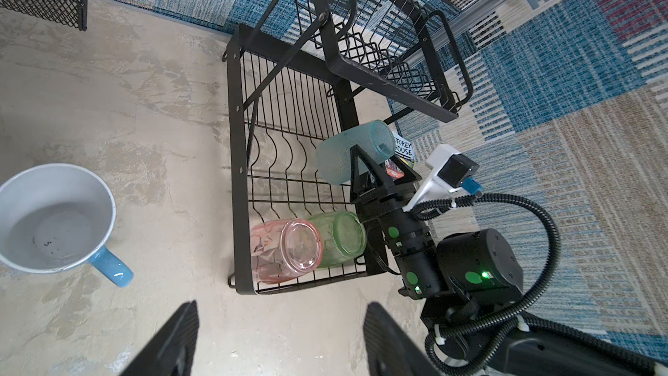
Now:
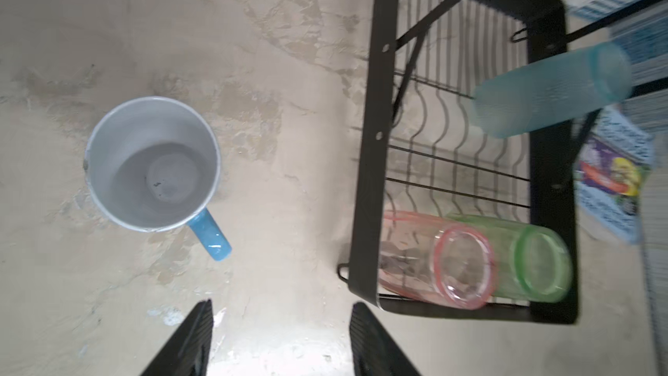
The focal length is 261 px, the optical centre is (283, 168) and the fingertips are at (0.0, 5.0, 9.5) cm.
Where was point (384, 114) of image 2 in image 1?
[242, 157]
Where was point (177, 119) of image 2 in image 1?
[68, 180]
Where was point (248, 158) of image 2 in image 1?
[139, 203]
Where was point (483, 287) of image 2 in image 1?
[317, 257]
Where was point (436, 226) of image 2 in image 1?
[283, 224]
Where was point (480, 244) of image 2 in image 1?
[310, 229]
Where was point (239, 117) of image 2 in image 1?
[127, 170]
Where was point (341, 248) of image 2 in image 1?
[229, 263]
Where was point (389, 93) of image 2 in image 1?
[243, 141]
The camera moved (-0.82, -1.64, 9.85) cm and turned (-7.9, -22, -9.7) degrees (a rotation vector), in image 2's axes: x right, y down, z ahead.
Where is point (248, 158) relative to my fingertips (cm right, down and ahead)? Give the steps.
Same point in image 1: (139, 203)
Lens distortion: small
With the camera's turn undone = (139, 203) rotated by (7.9, 22, 9.7) degrees = (251, 151)
Parallax in y = 151 - 158 = -7 px, too small to triangulate
Depth by eye ≈ 29.2 cm
Right of the camera = (x - centre x) · depth / focal length = (248 - 283) · 29.2 / 261 = -3.9 cm
Down from the camera = (y - centre y) · depth / focal length = (158 - 168) · 29.2 / 261 = -1.1 cm
Offset = (right, down, depth) - fingertips = (-3.9, -1.1, 29.2) - (0.0, 5.0, 9.5) = (-3.9, -6.1, 19.7) cm
Between the fingers? no
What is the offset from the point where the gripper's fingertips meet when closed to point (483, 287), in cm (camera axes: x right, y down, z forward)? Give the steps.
Same point in image 1: (317, 257)
Lens distortion: small
With the camera's turn undone = (317, 257) rotated by (7.9, 22, 9.7) degrees = (411, 240)
Parallax in x = 411 - 483 = -72 px
Pixels from centre = 411 - 283 = 128 px
Depth = (focal length · move right - pixels from centre · move ahead) / parallax = (261 · (-0.82) - 128 · 9.85) / (-72) = (-214.02 - 1260.8) / (-72) = -1474.82 / (-72) = 20.5 cm
Right of the camera ≈ 15.8 cm
Down from the camera ≈ 8.7 cm
Offset = (right, down, depth) - fingertips = (15.8, 8.7, 20.5) - (0.0, 5.0, 9.5) = (15.8, 3.7, 11.0) cm
Between the fingers? no
